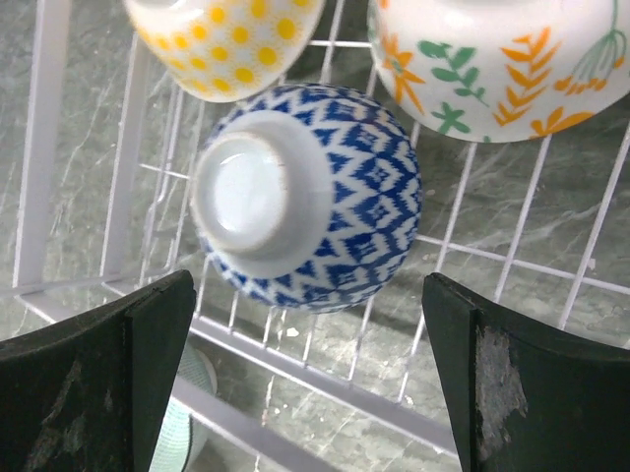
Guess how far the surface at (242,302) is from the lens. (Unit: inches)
11 inches

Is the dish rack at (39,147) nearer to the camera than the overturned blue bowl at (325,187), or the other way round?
The overturned blue bowl

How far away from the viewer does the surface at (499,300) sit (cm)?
20 centimeters

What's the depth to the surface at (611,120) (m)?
0.18 meters

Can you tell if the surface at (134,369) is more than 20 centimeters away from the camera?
No

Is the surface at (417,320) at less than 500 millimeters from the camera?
Yes

